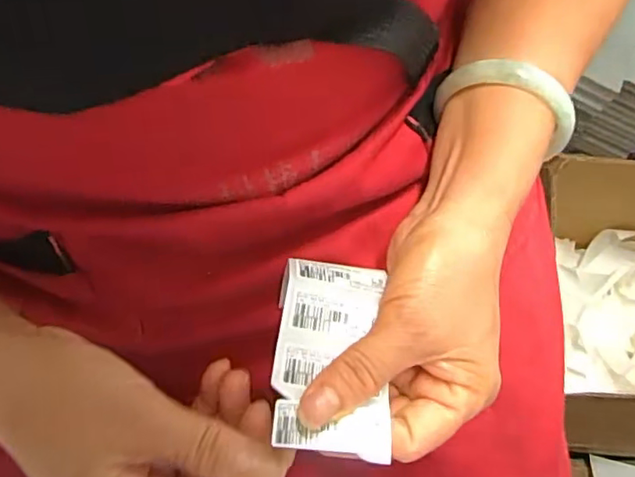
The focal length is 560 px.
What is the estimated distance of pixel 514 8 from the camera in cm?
28.6

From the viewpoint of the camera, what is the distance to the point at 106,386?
0.737 feet

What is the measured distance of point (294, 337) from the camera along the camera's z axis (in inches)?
9.79

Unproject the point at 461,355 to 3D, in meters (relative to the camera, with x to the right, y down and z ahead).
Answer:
(0.062, 0.050, 0.236)

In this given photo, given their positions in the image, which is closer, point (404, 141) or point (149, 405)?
point (149, 405)

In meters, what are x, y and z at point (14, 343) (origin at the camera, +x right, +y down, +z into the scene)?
(-0.123, 0.043, 0.229)

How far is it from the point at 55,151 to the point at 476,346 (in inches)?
7.45

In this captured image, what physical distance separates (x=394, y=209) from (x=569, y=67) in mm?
110

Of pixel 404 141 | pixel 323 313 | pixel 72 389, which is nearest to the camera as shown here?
pixel 72 389

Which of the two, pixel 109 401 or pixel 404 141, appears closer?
pixel 109 401

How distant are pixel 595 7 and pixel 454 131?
0.09 metres

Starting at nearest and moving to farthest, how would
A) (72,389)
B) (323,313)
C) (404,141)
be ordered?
(72,389) < (323,313) < (404,141)

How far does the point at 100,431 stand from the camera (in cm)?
21.5

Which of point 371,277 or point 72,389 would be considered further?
point 371,277

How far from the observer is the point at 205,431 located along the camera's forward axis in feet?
0.73

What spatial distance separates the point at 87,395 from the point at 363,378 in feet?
0.36

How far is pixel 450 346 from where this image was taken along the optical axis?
233 mm

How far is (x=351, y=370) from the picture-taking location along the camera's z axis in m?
0.23

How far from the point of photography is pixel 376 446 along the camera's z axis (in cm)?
22.3

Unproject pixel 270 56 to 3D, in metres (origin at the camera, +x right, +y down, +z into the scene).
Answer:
(-0.018, -0.069, 0.222)

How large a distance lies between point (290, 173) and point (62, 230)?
0.11 m

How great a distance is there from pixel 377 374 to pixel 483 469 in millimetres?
226

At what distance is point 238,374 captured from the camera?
0.828 ft
